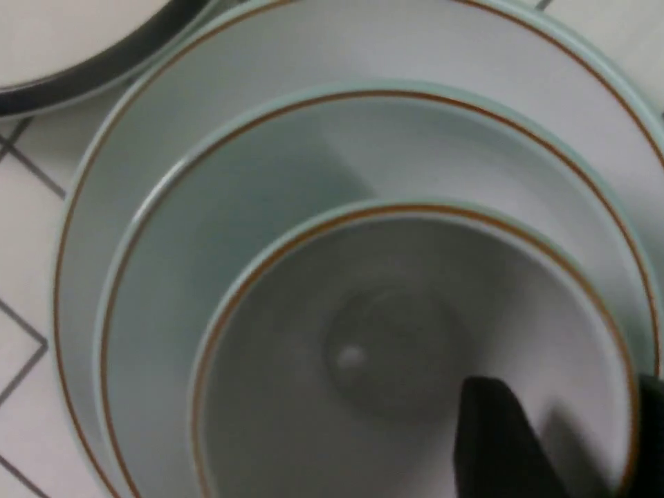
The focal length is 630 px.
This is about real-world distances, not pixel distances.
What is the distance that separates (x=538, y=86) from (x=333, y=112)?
6.1 centimetres

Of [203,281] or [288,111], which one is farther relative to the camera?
[203,281]

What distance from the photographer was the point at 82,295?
0.182 metres

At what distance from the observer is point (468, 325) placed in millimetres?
177

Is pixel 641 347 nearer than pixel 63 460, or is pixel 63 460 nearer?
pixel 641 347

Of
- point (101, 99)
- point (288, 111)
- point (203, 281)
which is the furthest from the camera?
point (101, 99)

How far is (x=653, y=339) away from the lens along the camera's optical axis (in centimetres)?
16.8

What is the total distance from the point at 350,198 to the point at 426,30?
0.050 m

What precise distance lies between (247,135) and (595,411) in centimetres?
9.2

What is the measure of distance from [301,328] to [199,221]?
1.91 inches

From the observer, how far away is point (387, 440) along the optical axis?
0.187 metres

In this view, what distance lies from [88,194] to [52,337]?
43mm

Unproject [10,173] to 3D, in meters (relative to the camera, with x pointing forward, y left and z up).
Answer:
(0.199, 0.101, 0.024)

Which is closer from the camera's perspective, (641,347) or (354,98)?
(354,98)

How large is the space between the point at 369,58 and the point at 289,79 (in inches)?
0.90

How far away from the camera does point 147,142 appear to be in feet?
0.582

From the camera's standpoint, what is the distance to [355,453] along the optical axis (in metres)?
0.186

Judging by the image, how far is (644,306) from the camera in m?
0.166

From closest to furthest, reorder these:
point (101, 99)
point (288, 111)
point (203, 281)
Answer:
point (288, 111)
point (203, 281)
point (101, 99)

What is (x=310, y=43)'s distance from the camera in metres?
0.173

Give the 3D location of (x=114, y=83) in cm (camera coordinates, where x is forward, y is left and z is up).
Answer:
(17.5, 6.0, 4.6)

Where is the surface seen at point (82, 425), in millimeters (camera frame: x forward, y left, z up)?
(182, 73, -52)

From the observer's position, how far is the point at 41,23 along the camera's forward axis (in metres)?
0.186
